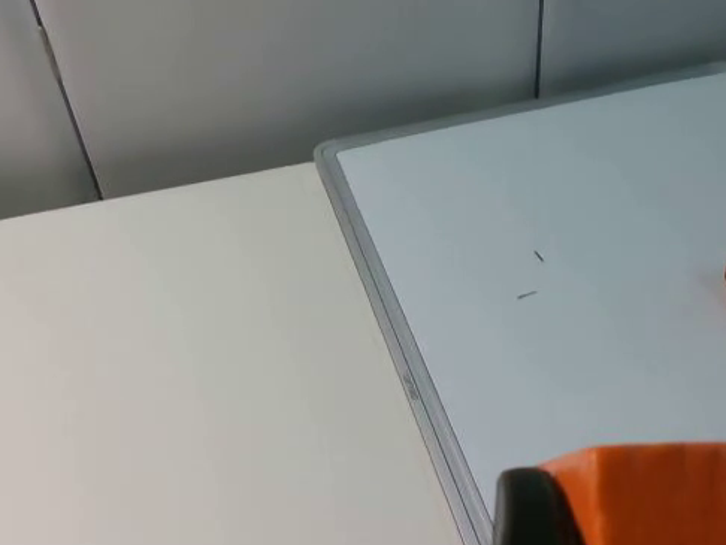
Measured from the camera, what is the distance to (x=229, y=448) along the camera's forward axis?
54.1 cm

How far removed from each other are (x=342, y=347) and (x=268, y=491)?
0.382 feet

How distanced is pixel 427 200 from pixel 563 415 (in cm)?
23.1

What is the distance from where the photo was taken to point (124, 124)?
762mm

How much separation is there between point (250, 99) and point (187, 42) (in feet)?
0.23

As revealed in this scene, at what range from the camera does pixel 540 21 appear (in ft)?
2.55

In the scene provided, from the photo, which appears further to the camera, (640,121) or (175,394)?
(640,121)

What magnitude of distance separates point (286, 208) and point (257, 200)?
0.086 feet

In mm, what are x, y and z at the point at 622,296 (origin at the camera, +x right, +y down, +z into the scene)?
(172, 16, 601)

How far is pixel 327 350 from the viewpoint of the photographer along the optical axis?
23.47 inches

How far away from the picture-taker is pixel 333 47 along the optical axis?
0.76 meters

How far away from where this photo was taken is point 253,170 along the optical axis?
81.4 centimetres

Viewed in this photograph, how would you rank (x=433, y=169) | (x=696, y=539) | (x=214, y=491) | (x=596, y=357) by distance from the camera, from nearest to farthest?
(x=696, y=539), (x=214, y=491), (x=596, y=357), (x=433, y=169)

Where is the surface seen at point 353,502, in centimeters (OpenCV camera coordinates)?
(-0.5, 12.6, 50.4)

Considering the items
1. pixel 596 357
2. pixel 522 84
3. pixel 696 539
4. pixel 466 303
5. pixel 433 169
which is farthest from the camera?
pixel 522 84

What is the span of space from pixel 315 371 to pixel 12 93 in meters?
0.34

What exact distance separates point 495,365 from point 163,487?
0.21 m

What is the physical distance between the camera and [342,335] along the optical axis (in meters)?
0.60

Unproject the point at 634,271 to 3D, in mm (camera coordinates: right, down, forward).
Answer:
(185, -1, 619)

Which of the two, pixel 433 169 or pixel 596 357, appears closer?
pixel 596 357

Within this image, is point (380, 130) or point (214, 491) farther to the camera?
point (380, 130)

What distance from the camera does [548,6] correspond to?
0.77 meters

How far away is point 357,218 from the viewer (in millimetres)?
693
